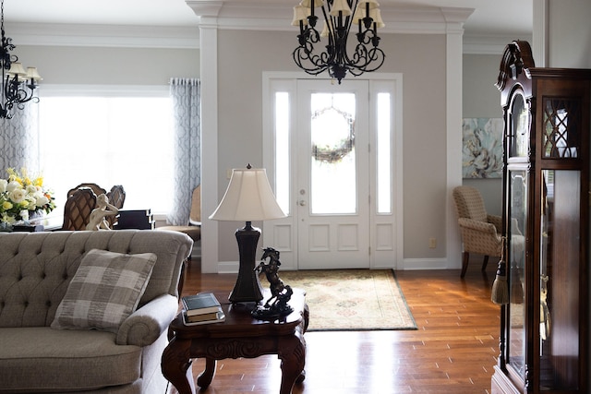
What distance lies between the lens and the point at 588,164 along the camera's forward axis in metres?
2.15

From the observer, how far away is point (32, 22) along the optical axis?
6.18 meters

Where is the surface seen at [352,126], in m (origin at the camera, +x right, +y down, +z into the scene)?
(0.68, -0.85, 5.80)

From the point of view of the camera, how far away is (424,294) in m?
4.71

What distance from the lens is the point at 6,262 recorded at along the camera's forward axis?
2.53 meters

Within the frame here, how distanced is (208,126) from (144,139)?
5.03 ft

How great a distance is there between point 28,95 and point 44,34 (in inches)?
32.8

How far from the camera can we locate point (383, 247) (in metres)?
5.87

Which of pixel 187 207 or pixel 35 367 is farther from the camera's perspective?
pixel 187 207

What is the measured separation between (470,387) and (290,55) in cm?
417

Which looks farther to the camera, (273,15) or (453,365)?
(273,15)

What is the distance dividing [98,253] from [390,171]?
13.2 ft

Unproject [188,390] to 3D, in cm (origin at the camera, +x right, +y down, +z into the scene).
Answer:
(-46, 84, 208)

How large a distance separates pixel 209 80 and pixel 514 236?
4119mm

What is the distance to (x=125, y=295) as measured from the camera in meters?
2.30

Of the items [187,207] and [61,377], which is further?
[187,207]

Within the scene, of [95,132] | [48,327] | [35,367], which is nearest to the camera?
[35,367]

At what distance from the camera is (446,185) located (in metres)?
5.83

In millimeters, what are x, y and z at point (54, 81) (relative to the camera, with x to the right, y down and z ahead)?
(-3206, -1538, 6418)

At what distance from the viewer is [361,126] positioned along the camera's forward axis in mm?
5793

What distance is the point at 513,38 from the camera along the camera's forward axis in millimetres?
6562

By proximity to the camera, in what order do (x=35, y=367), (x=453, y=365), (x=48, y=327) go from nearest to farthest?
(x=35, y=367) → (x=48, y=327) → (x=453, y=365)

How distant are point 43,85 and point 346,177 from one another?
4193 mm
